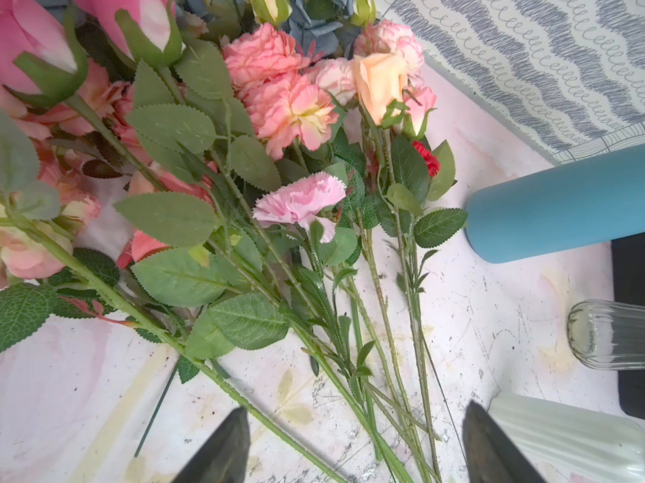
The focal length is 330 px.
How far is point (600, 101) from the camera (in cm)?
50.8
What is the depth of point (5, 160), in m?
0.155
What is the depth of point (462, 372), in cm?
40.7
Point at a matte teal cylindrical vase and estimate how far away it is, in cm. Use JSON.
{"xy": [625, 192], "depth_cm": 30.2}
